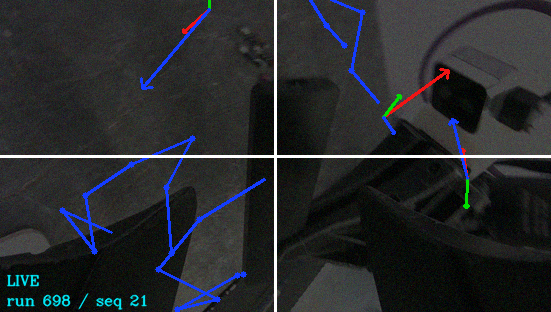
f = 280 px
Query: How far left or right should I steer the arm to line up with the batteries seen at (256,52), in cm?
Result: Something like 2.6cm left.
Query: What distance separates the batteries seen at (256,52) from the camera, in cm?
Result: Somewhere near 34.5cm.
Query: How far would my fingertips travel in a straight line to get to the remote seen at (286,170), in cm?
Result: The gap is 2.1cm.
